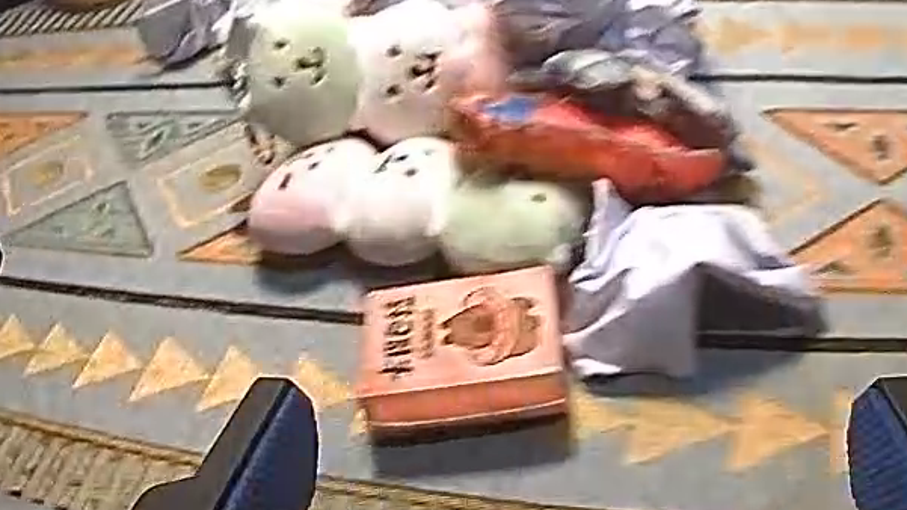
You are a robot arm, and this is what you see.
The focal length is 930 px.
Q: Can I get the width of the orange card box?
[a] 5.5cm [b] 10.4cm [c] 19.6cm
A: a
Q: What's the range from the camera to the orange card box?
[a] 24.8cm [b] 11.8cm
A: a
